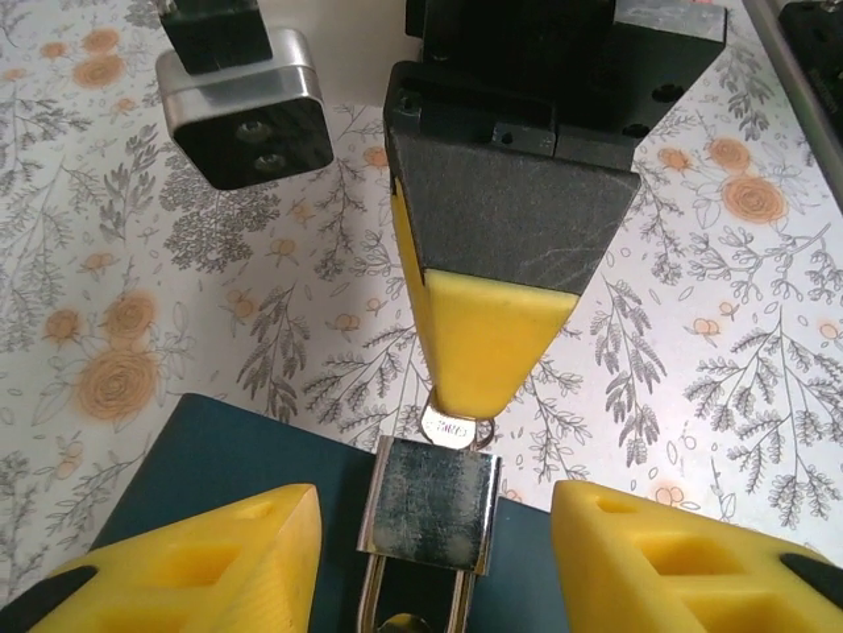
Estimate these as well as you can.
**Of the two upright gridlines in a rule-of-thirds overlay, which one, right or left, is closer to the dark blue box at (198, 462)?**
left

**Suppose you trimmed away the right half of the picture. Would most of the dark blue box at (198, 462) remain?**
yes

